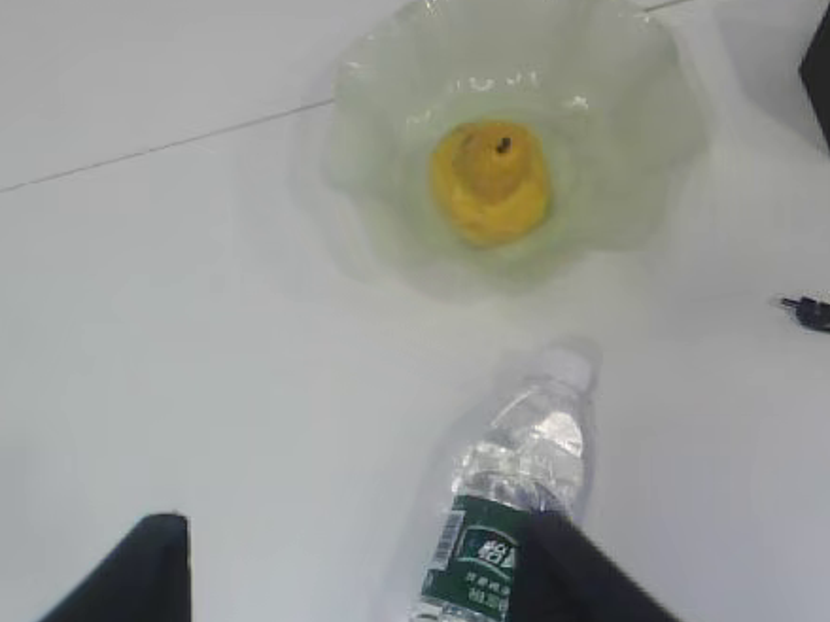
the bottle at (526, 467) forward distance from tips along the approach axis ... 32 centimetres
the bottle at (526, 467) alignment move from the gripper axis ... right by 9 centimetres and down by 16 centimetres
